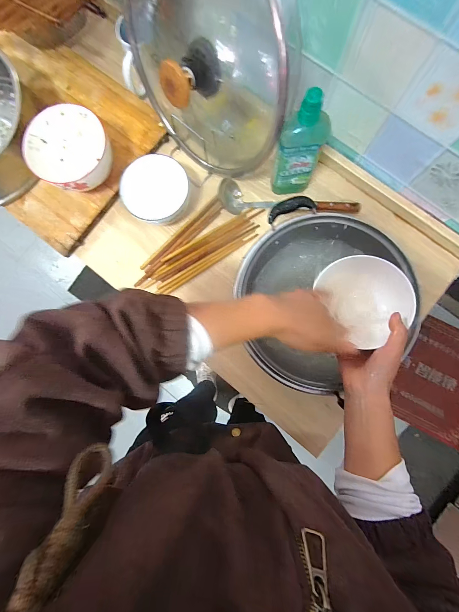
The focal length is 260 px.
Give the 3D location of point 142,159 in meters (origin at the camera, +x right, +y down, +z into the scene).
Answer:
(-0.163, -0.272, 0.486)

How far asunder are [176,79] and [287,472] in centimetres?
49.1

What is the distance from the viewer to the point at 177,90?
14.96 inches

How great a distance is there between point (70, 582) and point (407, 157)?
60.1 cm

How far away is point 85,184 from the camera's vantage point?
18.69 inches

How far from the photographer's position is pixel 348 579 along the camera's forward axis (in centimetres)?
14.0

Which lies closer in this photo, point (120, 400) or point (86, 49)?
point (120, 400)

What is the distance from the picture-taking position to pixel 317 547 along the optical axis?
14.8 centimetres

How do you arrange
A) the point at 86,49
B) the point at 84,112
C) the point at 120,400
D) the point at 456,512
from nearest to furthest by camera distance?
the point at 120,400 < the point at 84,112 < the point at 86,49 < the point at 456,512

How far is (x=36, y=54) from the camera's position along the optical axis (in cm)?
58.6

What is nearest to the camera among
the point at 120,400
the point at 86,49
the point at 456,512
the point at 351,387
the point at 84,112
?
the point at 120,400

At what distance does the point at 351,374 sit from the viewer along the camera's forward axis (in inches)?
13.45

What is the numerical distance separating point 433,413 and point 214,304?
1360mm

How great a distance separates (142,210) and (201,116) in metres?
0.224

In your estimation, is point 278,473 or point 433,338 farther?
point 433,338

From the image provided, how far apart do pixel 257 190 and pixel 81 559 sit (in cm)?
57.3

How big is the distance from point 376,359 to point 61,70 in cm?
84.2

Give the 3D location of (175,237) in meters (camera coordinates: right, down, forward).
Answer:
(-0.111, -0.142, 0.539)

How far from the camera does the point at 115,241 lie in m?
0.550

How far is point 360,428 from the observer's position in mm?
314

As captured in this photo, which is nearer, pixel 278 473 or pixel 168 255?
pixel 278 473

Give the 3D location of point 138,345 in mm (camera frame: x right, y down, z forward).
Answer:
(-68, 29, 195)

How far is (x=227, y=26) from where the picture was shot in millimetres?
462
